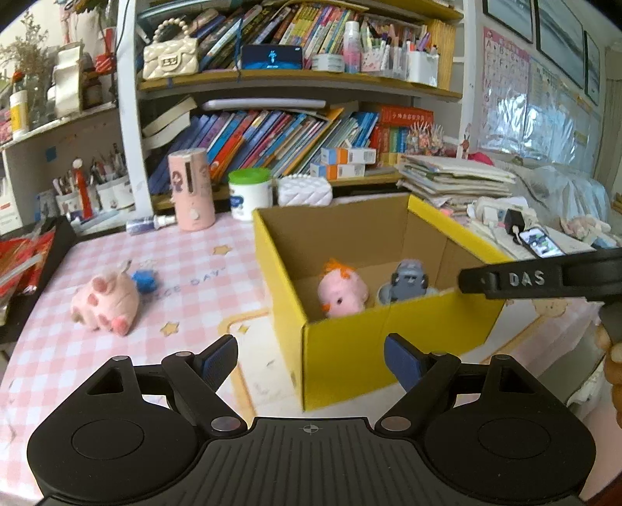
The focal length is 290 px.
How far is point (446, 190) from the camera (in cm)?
64.0
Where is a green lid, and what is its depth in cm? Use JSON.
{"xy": [250, 176], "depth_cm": 57.2}
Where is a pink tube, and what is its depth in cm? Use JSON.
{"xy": [191, 191], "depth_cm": 53.0}
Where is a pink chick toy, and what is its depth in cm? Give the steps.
Location: (342, 294)
Opposite edges: (317, 291), (367, 291)
Apparent size = 367 - 317 = 50 px
Physical size ≈ 6.2 cm
Depth = focal length · physical size / apparent size = 290 · 6.2 / 50 = 36.0 cm
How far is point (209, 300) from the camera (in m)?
0.392
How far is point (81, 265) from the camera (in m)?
0.461
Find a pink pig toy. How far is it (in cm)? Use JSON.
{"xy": [107, 306], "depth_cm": 30.1}
